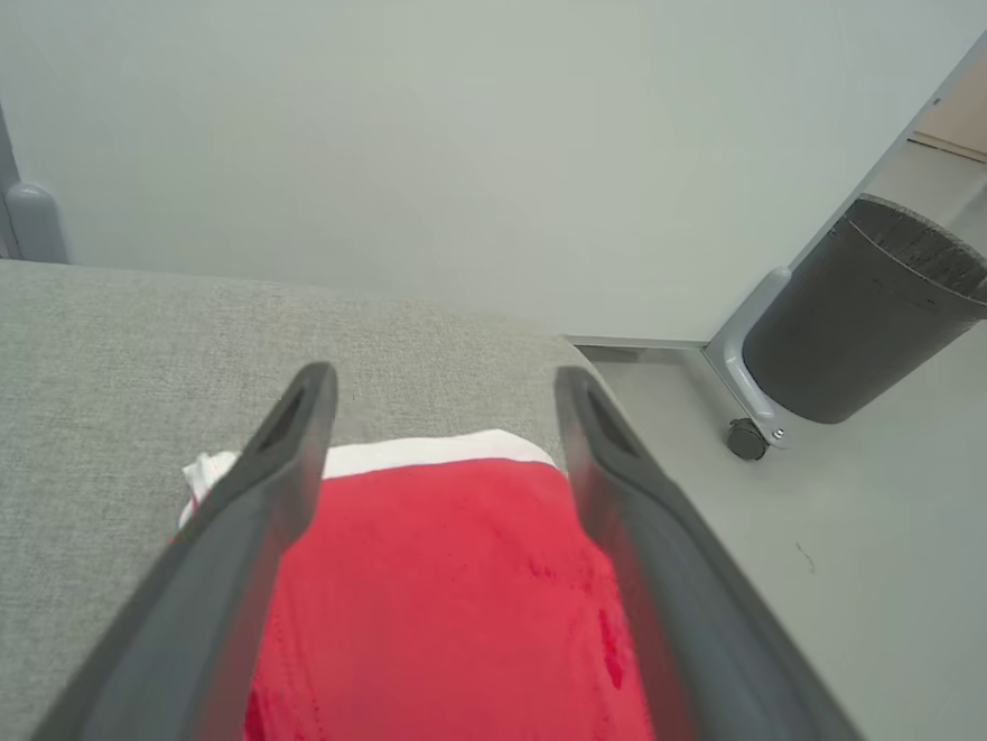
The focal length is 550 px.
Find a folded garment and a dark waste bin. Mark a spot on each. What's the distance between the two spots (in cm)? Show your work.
Folded garment: pixel (437, 583), depth ≈ 18.6 cm
Dark waste bin: pixel (873, 316), depth ≈ 78.8 cm
Offset in the image plane ≈ 66.6 cm
Depth offset = 78.8 - 18.6 = 60.2 cm
Straight-line distance = √(offset in the image plane² + depth offset²) = √(66.6² + 60.2²) = 89.8 cm
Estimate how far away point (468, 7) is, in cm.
47.9
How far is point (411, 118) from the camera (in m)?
0.543
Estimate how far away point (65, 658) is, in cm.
16.6
